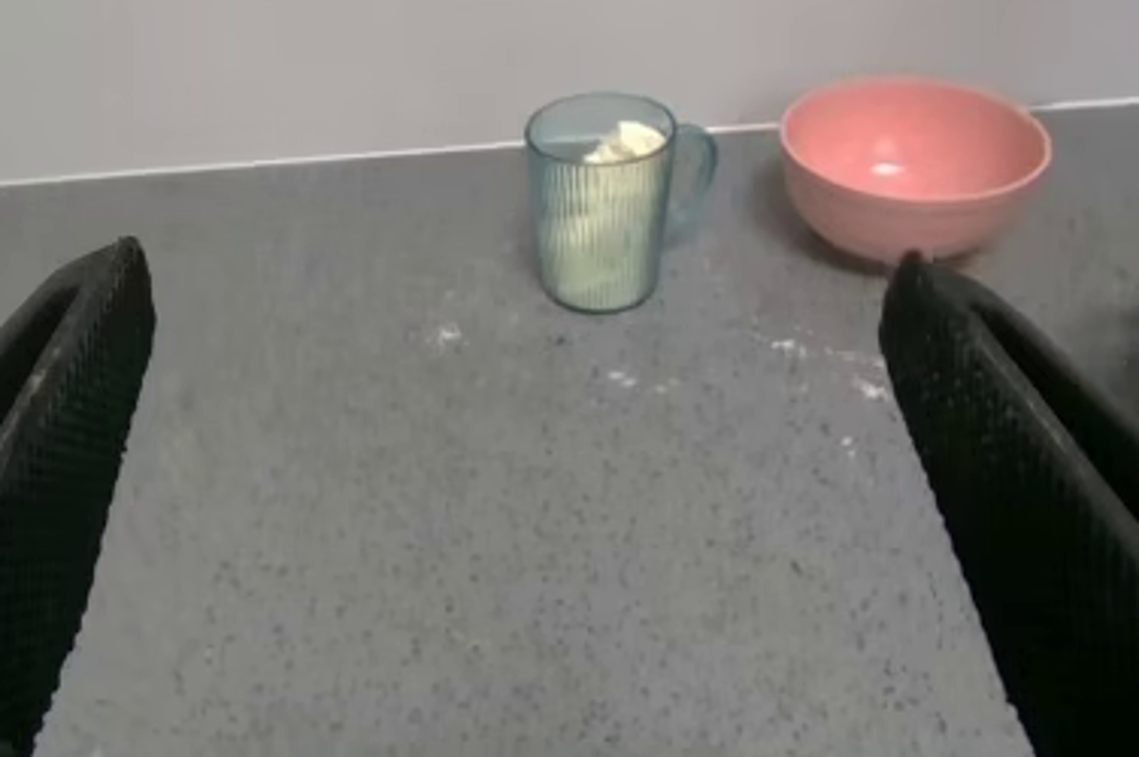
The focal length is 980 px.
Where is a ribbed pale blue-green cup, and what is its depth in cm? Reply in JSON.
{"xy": [601, 204], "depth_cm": 53.5}
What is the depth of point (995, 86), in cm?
70.9
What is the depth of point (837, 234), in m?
0.567
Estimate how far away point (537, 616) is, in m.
0.431
